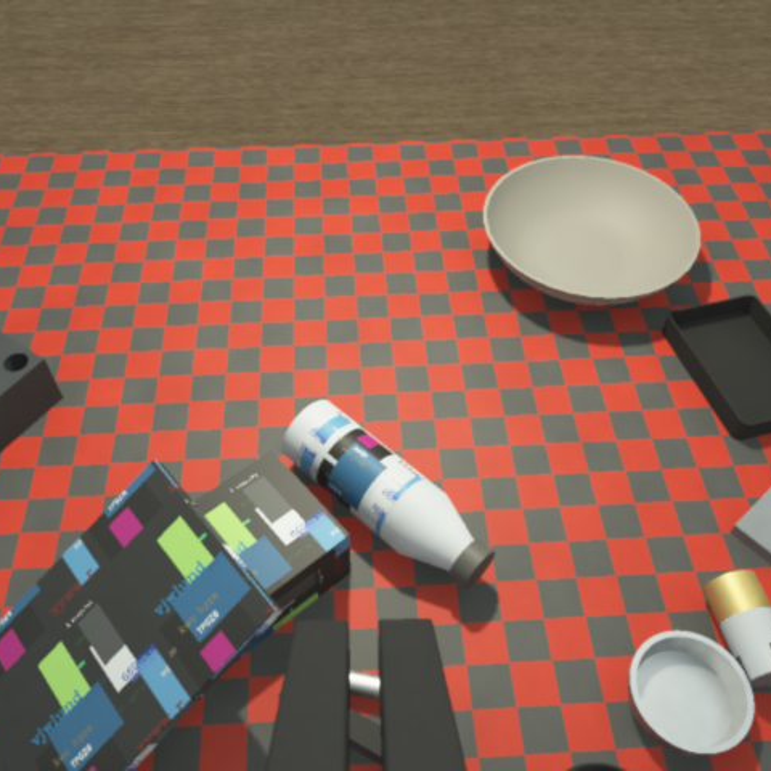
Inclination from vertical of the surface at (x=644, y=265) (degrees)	59
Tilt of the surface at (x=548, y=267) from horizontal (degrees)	1
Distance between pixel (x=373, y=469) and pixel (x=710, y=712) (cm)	24.6
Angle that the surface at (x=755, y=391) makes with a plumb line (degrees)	90
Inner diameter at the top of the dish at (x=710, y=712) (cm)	6.2
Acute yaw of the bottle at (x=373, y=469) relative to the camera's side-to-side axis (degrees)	43
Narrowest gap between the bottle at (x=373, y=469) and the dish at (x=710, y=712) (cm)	10.0
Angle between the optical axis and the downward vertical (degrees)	38
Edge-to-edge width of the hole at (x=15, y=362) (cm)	1.8
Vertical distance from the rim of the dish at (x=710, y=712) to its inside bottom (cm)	1.7
